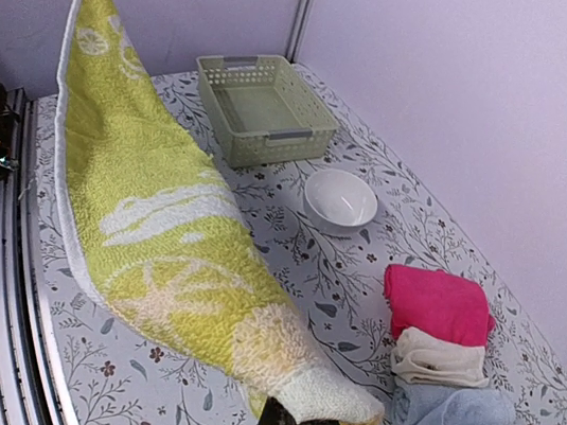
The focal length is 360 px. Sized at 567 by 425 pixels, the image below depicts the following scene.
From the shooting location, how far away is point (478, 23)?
0.505 m

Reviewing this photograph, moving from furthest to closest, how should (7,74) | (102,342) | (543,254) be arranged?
(7,74)
(543,254)
(102,342)

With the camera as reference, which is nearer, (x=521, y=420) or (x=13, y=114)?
(x=521, y=420)

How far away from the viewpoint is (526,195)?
514 mm

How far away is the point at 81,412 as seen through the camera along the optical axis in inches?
12.69

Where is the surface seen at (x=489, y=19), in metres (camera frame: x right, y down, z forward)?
(0.346, -0.329, 0.483)

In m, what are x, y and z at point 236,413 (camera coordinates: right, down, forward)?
(-0.055, 0.229, 0.367)

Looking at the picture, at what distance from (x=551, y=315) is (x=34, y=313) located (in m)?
0.811

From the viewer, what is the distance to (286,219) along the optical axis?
22.68 inches

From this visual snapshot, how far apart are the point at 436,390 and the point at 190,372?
0.292m

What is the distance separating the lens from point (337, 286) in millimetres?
512

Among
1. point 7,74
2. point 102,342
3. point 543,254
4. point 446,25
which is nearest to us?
point 102,342

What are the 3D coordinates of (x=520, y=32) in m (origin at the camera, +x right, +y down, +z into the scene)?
(0.379, -0.291, 0.443)

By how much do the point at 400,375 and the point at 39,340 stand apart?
0.457 m

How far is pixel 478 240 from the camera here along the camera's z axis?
0.620 metres

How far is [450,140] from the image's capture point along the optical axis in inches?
24.71

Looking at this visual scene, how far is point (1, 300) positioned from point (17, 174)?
0.813ft

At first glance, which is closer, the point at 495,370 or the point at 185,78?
the point at 495,370

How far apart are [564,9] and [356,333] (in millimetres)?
577

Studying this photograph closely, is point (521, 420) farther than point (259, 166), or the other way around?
point (259, 166)

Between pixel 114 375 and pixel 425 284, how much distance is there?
434 mm

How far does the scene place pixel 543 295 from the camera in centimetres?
51.0

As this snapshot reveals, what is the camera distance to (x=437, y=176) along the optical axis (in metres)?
0.678
